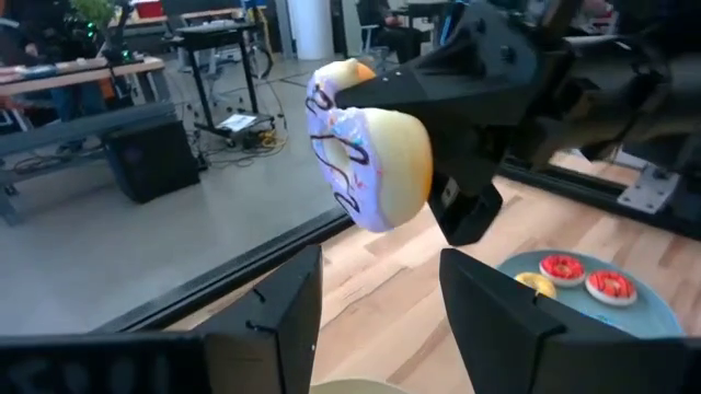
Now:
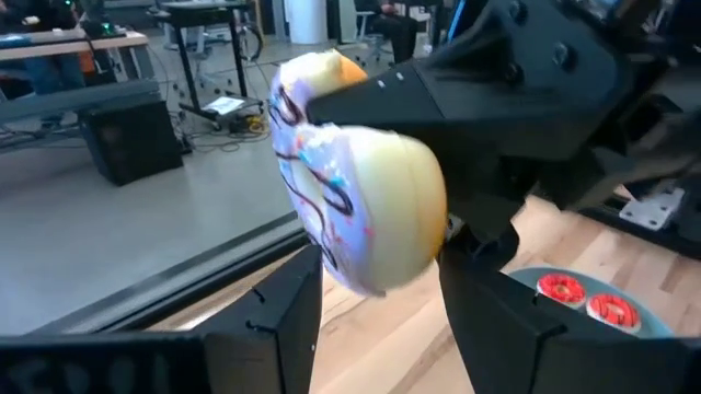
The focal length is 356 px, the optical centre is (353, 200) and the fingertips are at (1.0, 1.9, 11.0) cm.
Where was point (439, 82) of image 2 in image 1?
[426, 76]
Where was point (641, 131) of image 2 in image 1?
[570, 103]
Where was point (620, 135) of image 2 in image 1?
[555, 106]
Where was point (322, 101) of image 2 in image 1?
[345, 92]
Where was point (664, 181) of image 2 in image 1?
[610, 146]
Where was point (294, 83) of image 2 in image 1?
[325, 81]
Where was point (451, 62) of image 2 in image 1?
[434, 62]
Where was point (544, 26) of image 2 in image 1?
[495, 35]
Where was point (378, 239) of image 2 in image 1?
[386, 178]
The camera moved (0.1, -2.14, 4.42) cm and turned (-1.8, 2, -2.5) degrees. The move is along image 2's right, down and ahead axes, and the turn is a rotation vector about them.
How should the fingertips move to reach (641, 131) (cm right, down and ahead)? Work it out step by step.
In image 1: (570, 103)
Lens distortion: small
Corrected for the turn = (570, 103) rotated by (1.8, -2, 2.5) degrees = (559, 102)
Shift in x = 559 − 641 = -82 px
Pixels from centre = 559 − 353 = 206 px
Depth = (focal length × move right − pixels from centre × move ahead) ÷ shift = (356 × 0.1 − 206 × 4.42) ÷ (-82) = (35.6 − 910.52) ÷ (-82) = -874.92 ÷ (-82) = 10.7 cm
Right of the camera = (x − centre x) × depth ÷ focal length = (641 − 353) × 10.7 ÷ 356 = 8.7 cm
Down from the camera = (y − centre y) × depth ÷ focal length = (131 − 200) × 10.7 ÷ 356 = -2.1 cm
Offset = (right, down, depth) − fingertips = (8.7, -2.1, 10.7) − (1.0, 1.9, 11.0) = (7.7, -4.0, -0.3) cm
Between the fingers? no
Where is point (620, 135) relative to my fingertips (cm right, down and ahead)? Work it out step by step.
In image 1: (555, 106)
Lens distortion: small
Corrected for the turn = (555, 106) rotated by (1.8, -2, 2.5) degrees = (545, 104)
Shift in x = 545 − 620 = -75 px
Pixels from centre = 545 − 353 = 192 px
Depth = (focal length × move right − pixels from centre × move ahead) ÷ shift = (356 × 0.1 − 192 × 4.42) ÷ (-75) = (35.6 − 848.64) ÷ (-75) = -813.04 ÷ (-75) = 10.8 cm
Right of the camera = (x − centre x) × depth ÷ focal length = (620 − 353) × 10.8 ÷ 356 = 8.1 cm
Down from the camera = (y − centre y) × depth ÷ focal length = (135 − 200) × 10.8 ÷ 356 = -2.0 cm
Offset = (right, down, depth) − fingertips = (8.1, -2.0, 10.8) − (1.0, 1.9, 11.0) = (7.1, -3.9, -0.2) cm
Between the fingers? no
